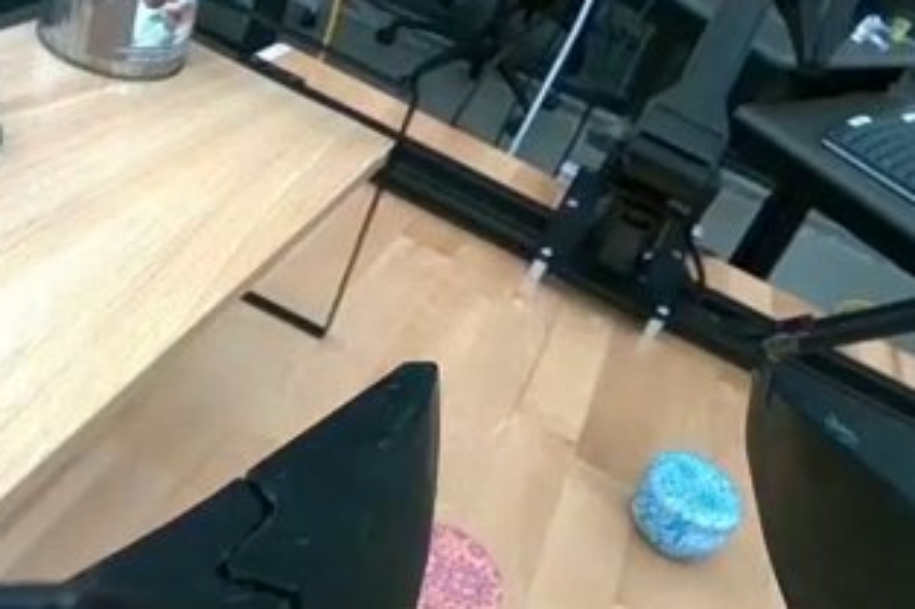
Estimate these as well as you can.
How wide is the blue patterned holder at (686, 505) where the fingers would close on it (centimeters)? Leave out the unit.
6.1
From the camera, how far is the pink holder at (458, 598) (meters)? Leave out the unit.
0.439
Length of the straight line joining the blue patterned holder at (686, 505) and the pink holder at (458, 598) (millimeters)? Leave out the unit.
176
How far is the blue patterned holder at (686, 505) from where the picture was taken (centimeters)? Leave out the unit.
55.8
